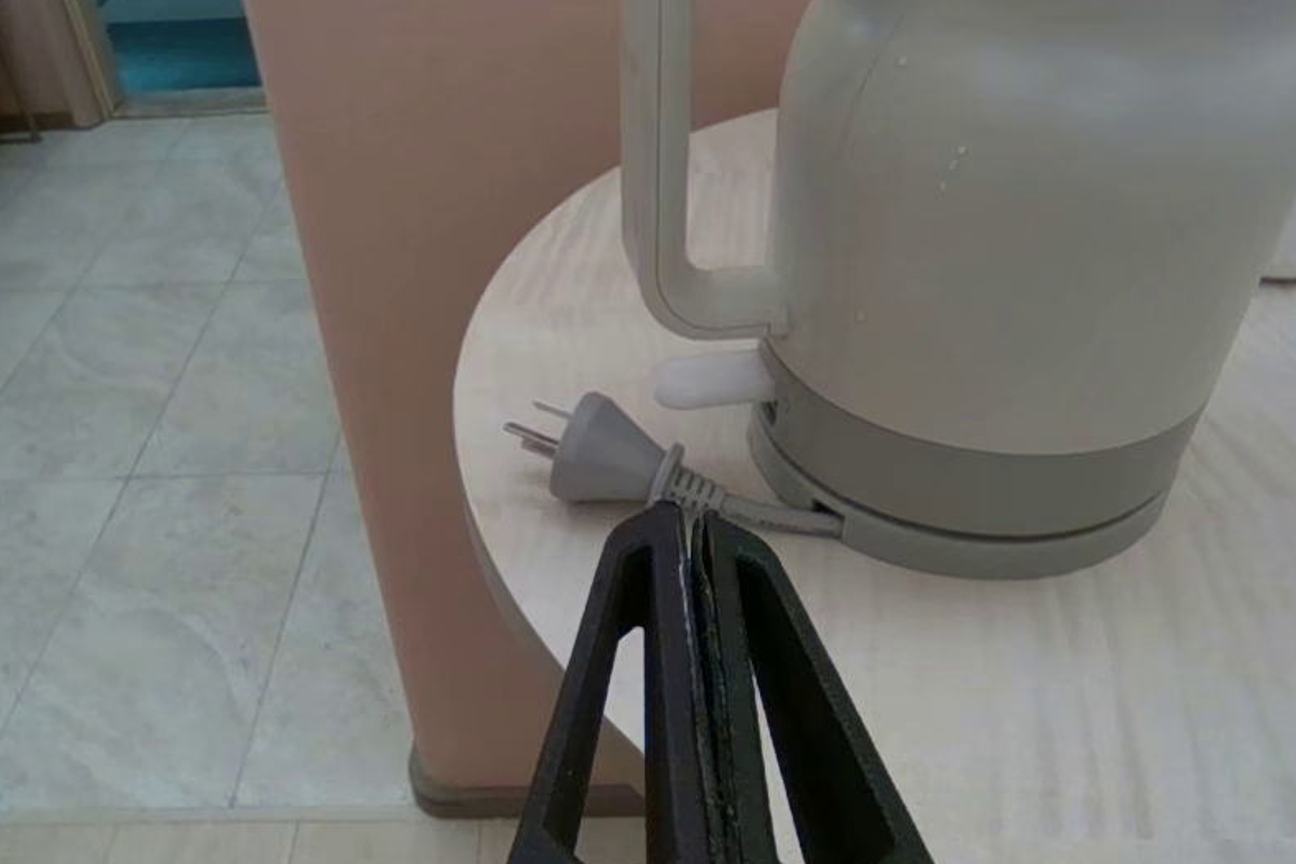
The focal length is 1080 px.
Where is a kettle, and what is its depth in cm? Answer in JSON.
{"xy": [1041, 155], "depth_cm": 25.1}
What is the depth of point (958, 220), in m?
0.266
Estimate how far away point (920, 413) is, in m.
0.300
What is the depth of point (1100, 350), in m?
0.279
